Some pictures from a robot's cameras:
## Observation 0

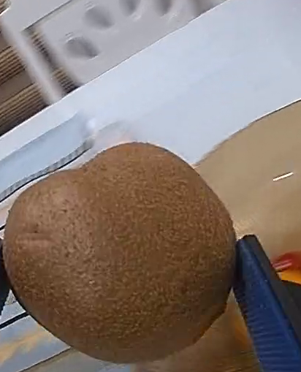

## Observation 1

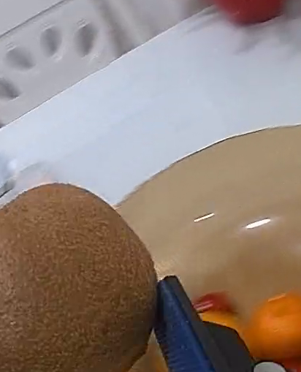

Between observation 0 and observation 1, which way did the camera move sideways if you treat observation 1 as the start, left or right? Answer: left
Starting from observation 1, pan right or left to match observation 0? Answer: left
